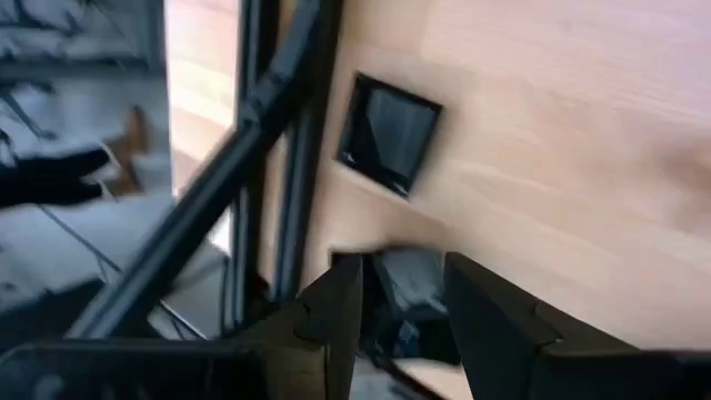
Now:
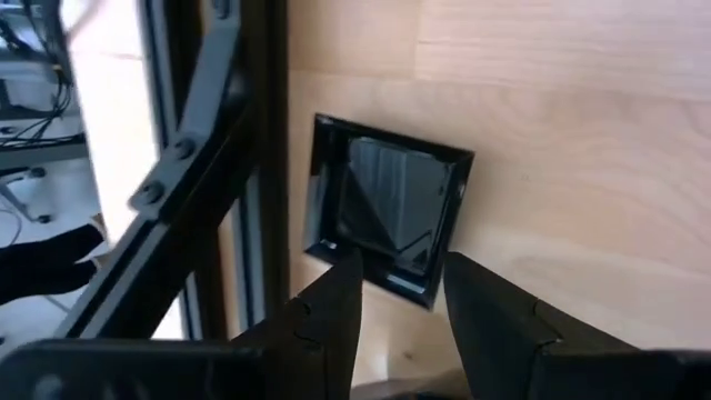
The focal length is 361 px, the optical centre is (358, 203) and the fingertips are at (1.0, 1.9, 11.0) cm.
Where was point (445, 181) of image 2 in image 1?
[425, 122]
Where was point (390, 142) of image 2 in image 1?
[396, 95]
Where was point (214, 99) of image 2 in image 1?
[294, 55]
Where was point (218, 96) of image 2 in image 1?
[297, 53]
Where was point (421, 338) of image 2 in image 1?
[398, 223]
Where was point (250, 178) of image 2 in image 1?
[305, 107]
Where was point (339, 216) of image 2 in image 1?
[358, 137]
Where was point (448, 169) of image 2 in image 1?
[427, 115]
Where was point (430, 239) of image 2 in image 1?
[412, 157]
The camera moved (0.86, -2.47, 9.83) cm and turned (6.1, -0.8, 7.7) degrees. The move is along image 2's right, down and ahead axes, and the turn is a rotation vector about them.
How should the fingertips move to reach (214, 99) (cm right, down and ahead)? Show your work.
Same point in image 1: (294, 55)
Lens distortion: small
With the camera's turn undone = (294, 55) rotated by (-6.1, 0.8, -7.7) degrees = (285, 107)
Shift in x = 285 − 214 = 71 px
Pixels from centre = 285 − 358 = -73 px
Depth = (focal length × move right − pixels from centre × move ahead) / shift = (361 × 0.86 − (-73) × 9.83) / 71 = (310.46 − (-717.59)) / 71 = 1028.05 / 71 = 14.5 cm
Right of the camera = (x − centre x) × depth / focal length = (214 − 358) × 14.5 / 361 = -5.8 cm
Down from the camera = (y − centre y) × depth / focal length = (99 − 203) × 14.5 / 361 = -4.2 cm
From the fingertips = (right, down, depth) − fingertips = (-5.8, -4.2, 14.5) − (1.0, 1.9, 11.0) = (-6.8, -6.1, 3.5) cm
Is that point where the fingertips would close? no
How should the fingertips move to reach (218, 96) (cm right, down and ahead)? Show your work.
Same point in image 1: (297, 53)
Lens distortion: small
With the camera's turn undone = (297, 53) rotated by (-6.1, 0.8, -7.7) degrees = (288, 105)
Shift in x = 288 − 218 = 70 px
Pixels from centre = 288 − 358 = -70 px
Depth = (focal length × move right − pixels from centre × move ahead) / shift = (361 × 0.86 − (-70) × 9.83) / 70 = (310.46 − (-688.1)) / 70 = 998.56 / 70 = 14.3 cm
Right of the camera = (x − centre x) × depth / focal length = (218 − 358) × 14.3 / 361 = -5.5 cm
Down from the camera = (y − centre y) × depth / focal length = (96 − 203) × 14.3 / 361 = -4.2 cm
From the fingertips = (right, down, depth) − fingertips = (-5.5, -4.2, 14.3) − (1.0, 1.9, 11.0) = (-6.5, -6.1, 3.3) cm
Is that point where the fingertips would close? no
